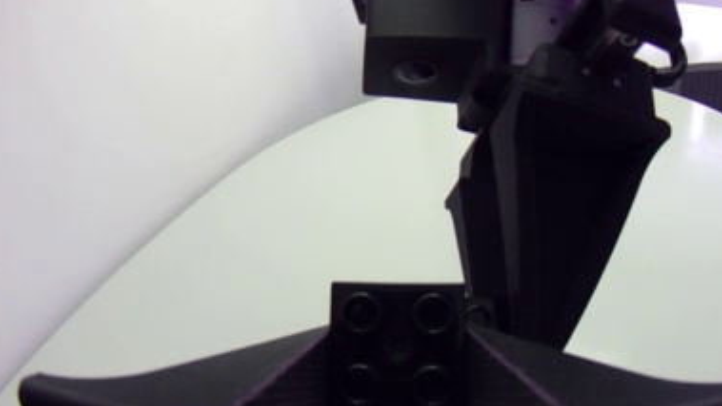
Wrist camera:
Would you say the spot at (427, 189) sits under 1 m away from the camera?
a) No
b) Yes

b

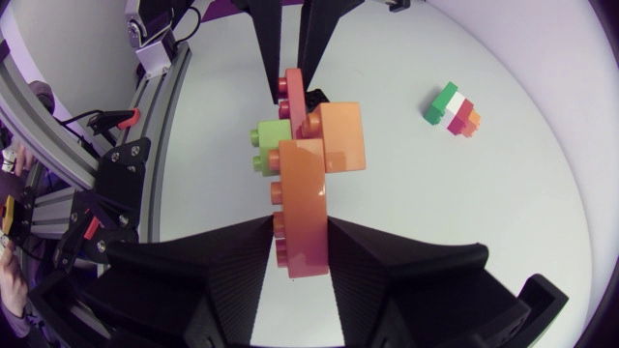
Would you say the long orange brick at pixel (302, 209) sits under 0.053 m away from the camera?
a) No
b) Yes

a

